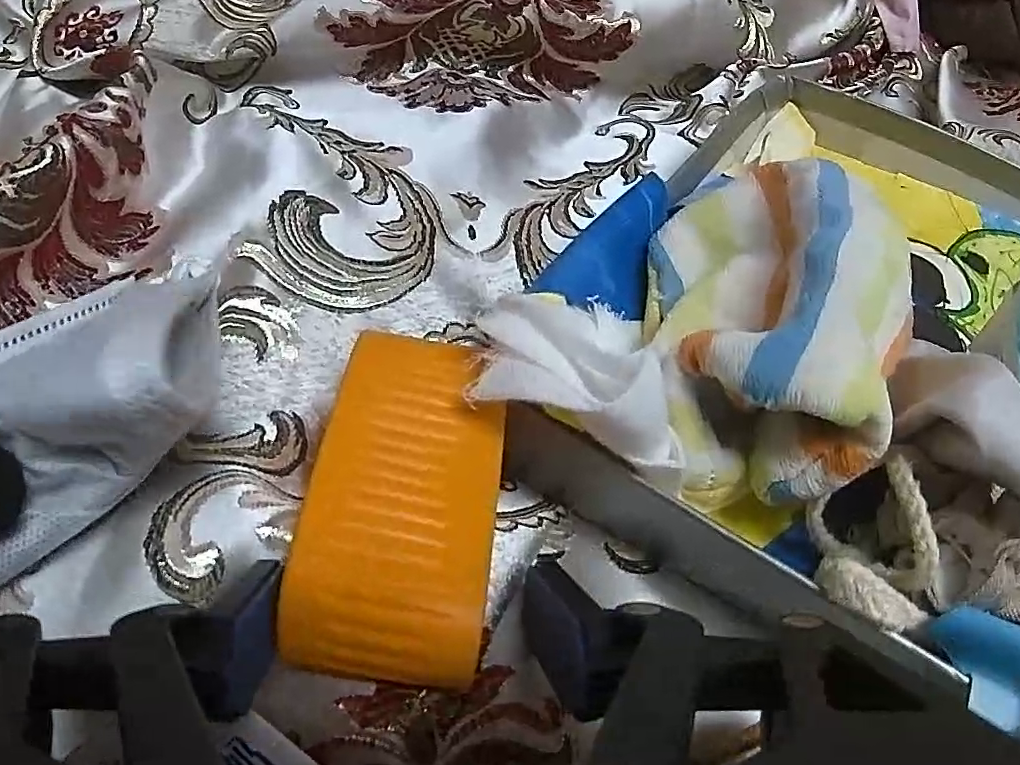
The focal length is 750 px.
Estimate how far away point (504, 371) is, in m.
0.162
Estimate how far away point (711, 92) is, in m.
0.355
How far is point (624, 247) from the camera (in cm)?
22.5
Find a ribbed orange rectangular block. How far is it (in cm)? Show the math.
Location: (398, 515)
Edge pixels: (303, 497), (496, 522)
Span in the image = sqrt((496 - 303)^2 + (522 - 497)^2) = 195 px
Actual span: about 4.0 cm
Depth = focal length * actual span / span in the image = 750 * 4.0 / 195 = 15.4 cm
